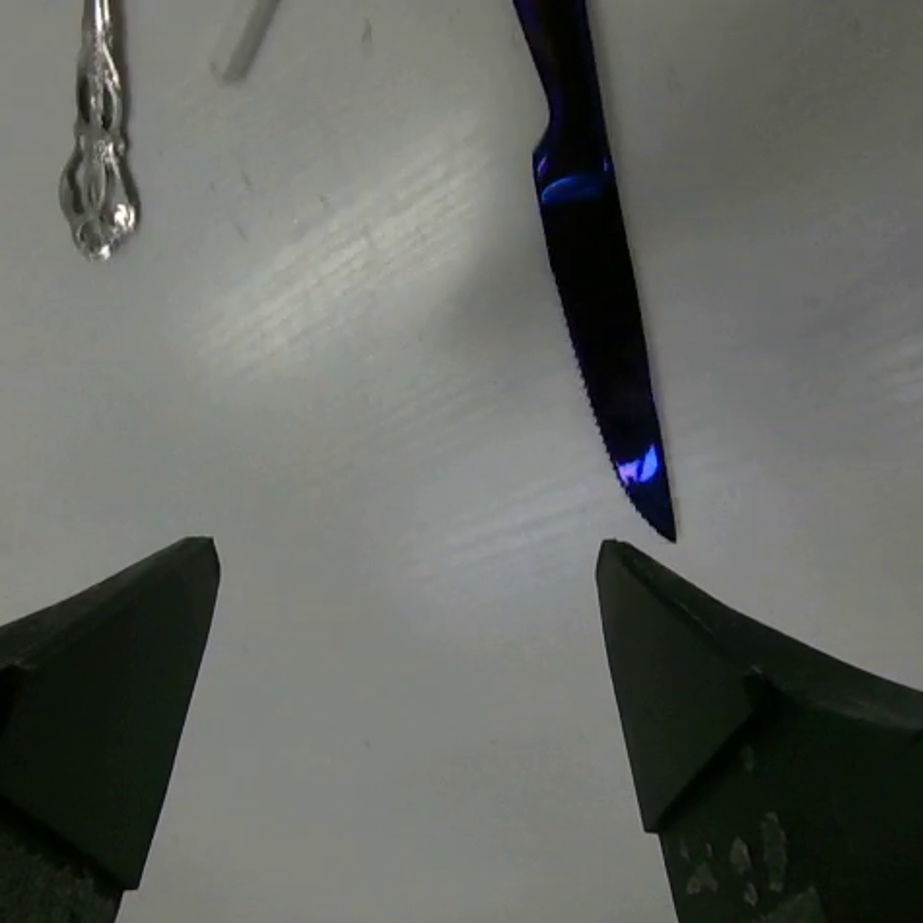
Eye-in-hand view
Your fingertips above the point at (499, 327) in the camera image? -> No.
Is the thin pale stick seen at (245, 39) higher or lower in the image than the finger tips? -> Higher.
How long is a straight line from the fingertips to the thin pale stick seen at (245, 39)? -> Roughly 142 millimetres.
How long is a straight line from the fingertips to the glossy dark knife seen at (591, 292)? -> Roughly 93 millimetres.
